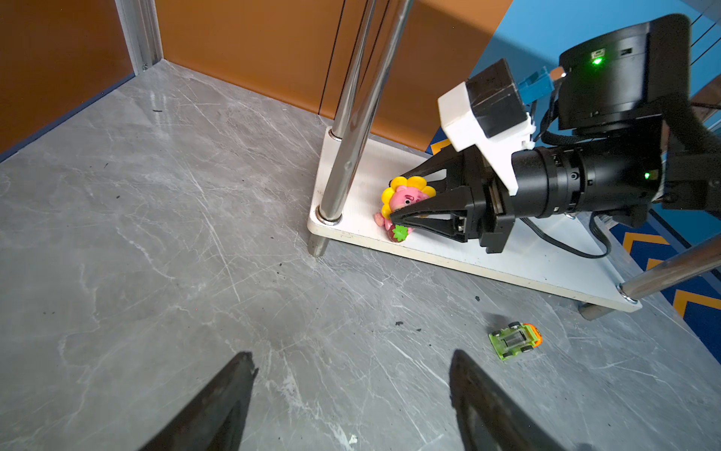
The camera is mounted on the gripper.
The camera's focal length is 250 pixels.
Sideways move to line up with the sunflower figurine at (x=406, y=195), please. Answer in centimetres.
Right 5.9 cm.

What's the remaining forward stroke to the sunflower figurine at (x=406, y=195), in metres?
Roughly 0.179 m.

